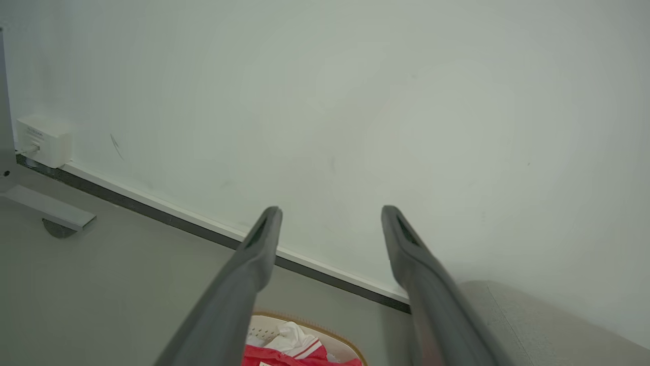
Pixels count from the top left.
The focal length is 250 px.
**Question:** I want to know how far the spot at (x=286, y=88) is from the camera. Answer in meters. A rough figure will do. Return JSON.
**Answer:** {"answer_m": 0.50}

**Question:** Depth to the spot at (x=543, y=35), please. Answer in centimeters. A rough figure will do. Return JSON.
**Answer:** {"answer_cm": 44}

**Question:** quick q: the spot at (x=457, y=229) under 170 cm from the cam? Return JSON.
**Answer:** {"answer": true}

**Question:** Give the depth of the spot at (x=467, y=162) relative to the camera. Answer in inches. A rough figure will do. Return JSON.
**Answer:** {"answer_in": 23}

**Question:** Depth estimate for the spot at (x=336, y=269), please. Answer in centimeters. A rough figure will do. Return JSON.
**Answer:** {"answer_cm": 76}

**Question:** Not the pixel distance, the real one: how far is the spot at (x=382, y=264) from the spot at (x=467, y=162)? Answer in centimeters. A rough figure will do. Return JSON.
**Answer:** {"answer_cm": 37}

